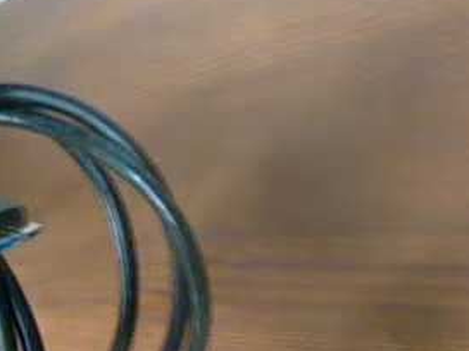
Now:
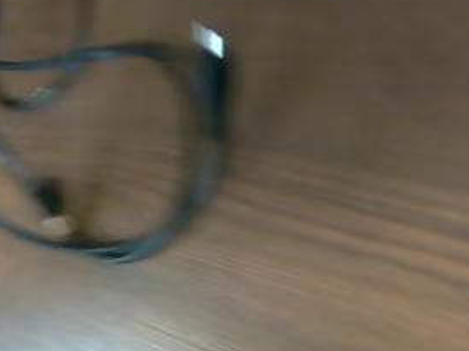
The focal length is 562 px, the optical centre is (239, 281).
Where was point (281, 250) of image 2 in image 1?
[265, 320]
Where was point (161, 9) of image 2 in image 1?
[156, 155]
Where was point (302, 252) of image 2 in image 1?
[284, 317]
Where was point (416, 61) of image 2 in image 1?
[363, 148]
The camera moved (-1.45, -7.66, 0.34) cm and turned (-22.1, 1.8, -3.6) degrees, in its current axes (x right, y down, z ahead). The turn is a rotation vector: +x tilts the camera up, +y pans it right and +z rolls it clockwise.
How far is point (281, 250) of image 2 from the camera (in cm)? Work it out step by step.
Match in image 1: (265, 320)
Lens distortion: small
With the camera's turn undone = (265, 320) rotated by (22.1, -1.8, 3.6) degrees = (252, 98)
Disparity in y = 98 - 250 = -152 px
Pixels from centre = 98 - 281 = -183 px
Depth = (focal length · move down - pixels from centre · move ahead) / disparity = (562 · (-7.66) - (-183) · 0.34) / (-152) = (-4304.92 - (-62.22)) / (-152) = -4242.7 / (-152) = 27.9 cm
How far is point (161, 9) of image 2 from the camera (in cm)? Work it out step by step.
Match in image 1: (156, 155)
Lens distortion: small
With the camera's turn undone = (156, 155) rotated by (22.1, -1.8, 3.6) degrees = (138, -117)
Disparity in y = -117 - 9 = -126 px
Pixels from centre = -117 - 281 = -398 px
Depth = (focal length · move down - pixels from centre · move ahead) / disparity = (562 · (-7.66) - (-398) · 0.34) / (-126) = (-4304.92 - (-135.32)) / (-126) = -4169.6 / (-126) = 33.1 cm
